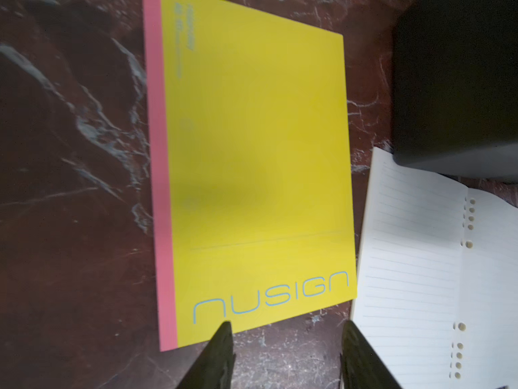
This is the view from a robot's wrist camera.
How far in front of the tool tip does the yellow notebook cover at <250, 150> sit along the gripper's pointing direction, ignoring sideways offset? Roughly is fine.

Around 10 centimeters to go.

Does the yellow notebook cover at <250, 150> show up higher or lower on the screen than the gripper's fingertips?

In the image, the yellow notebook cover at <250, 150> appears higher than the gripper's fingertips.

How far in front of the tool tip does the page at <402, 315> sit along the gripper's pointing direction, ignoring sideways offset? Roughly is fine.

Around 9 centimeters to go.

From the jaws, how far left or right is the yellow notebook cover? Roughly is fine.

Approximately 3 centimeters to the left.

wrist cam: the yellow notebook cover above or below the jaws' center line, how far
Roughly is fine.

Looks like 4 centimeters up.

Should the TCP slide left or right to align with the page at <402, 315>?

Pretty sure it's right.

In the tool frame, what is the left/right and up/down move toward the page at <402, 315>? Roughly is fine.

Shift 11 centimeters to the right and 10 centimeters down.

